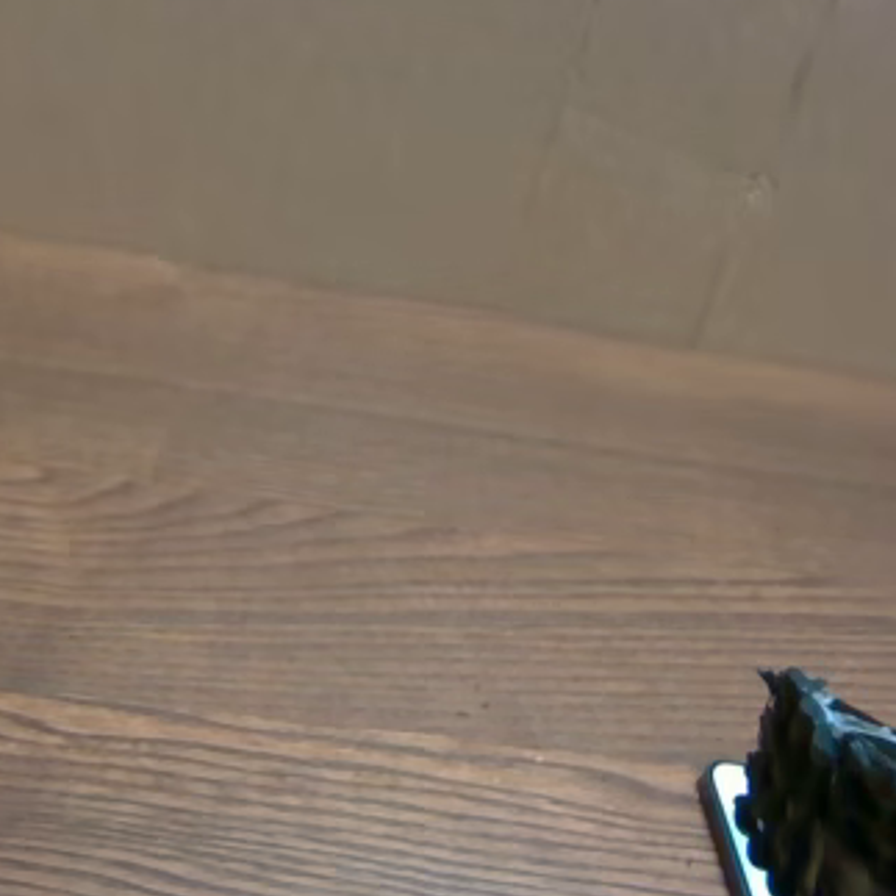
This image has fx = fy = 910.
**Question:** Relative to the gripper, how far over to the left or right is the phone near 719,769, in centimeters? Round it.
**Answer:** 13cm right, more or less.

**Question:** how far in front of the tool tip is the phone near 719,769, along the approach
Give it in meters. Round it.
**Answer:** That'd be 0.15m.

